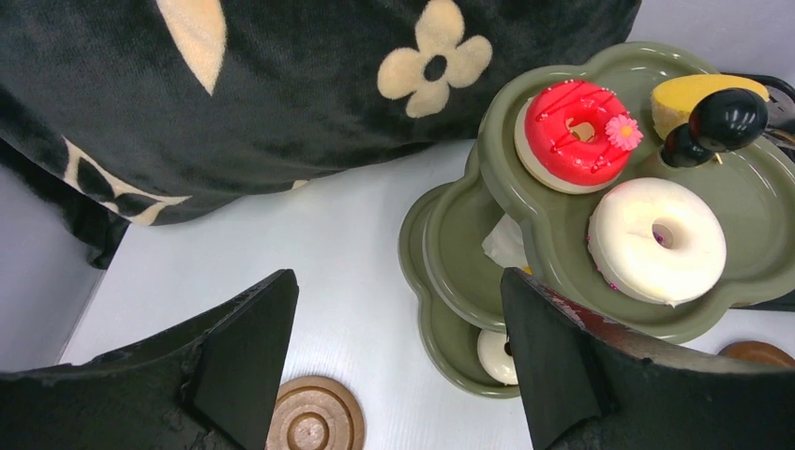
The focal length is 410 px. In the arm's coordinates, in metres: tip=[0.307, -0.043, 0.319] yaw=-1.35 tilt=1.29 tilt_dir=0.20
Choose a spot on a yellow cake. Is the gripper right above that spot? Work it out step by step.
Yellow cake: pixel (677, 94)
Where the gripper would land: (384, 357)
Gap right in the picture ~ 0.173 m
Gap up in the picture ~ 0.126 m
Picture right, in the arm's axes = (cos(yaw), sin(yaw)) = (cos(-1.35), sin(-1.35)) = (0.219, -0.976)
Picture up, in the arm's axes = (-sin(yaw), cos(yaw)) = (0.976, 0.219)
Move = gap right * picture right + gap up * picture up = 0.173 * (0.219, -0.976) + 0.126 * (0.976, 0.219) = (0.161, -0.141) m
New position = tip + move = (0.307, -0.043) + (0.161, -0.141) = (0.468, -0.184) m
Distance to move = sqrt(0.161**2 + (-0.141)**2) = 0.214 m
Lined up (within 0.02 m)? 0.214 >= 0.02, so no
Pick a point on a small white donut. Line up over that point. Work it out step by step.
Small white donut: pixel (495, 358)
Where the gripper would land: (384, 357)
Gap right in the picture ~ 0.111 m
Gap up in the picture ~ -0.005 m
Picture right, in the arm's axes = (cos(yaw), sin(yaw)) = (cos(-1.35), sin(-1.35)) = (0.219, -0.976)
Picture up, in the arm's axes = (-sin(yaw), cos(yaw)) = (0.976, 0.219)
Move = gap right * picture right + gap up * picture up = 0.111 * (0.219, -0.976) + (-0.005) * (0.976, 0.219) = (0.019, -0.109) m
New position = tip + move = (0.307, -0.043) + (0.019, -0.109) = (0.326, -0.152) m
Distance to move = sqrt(0.019**2 + (-0.109)**2) = 0.111 m
Lined up before the move (within 0.02 m)? 0.111 >= 0.02, so no
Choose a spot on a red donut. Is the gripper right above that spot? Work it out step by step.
Red donut: pixel (575, 163)
Where the gripper would land: (384, 357)
Gap right in the picture ~ 0.098 m
Gap up in the picture ~ 0.074 m
Picture right, in the arm's axes = (cos(yaw), sin(yaw)) = (cos(-1.35), sin(-1.35)) = (0.219, -0.976)
Picture up, in the arm's axes = (-sin(yaw), cos(yaw)) = (0.976, 0.219)
Move = gap right * picture right + gap up * picture up = 0.098 * (0.219, -0.976) + 0.074 * (0.976, 0.219) = (0.094, -0.079) m
New position = tip + move = (0.307, -0.043) + (0.094, -0.079) = (0.401, -0.122) m
Distance to move = sqrt(0.094**2 + (-0.079)**2) = 0.123 m
Lined up (within 0.02 m)? 0.123 >= 0.02, so no
